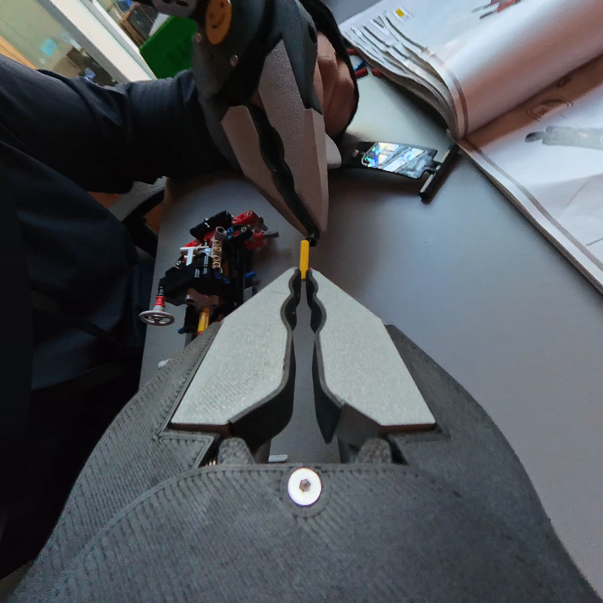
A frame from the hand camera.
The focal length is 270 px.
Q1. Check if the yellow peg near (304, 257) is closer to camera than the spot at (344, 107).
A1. Yes

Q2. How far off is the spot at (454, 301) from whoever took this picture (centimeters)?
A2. It's roughly 14.7 centimeters from the lens.

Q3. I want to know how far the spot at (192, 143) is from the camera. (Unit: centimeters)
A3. It's roughly 33.7 centimeters from the lens.

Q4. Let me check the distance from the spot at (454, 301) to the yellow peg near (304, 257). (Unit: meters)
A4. The distance is about 0.084 meters.

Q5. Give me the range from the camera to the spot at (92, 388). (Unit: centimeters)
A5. I'd estimate 26.1 centimeters.

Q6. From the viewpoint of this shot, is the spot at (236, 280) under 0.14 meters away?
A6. No

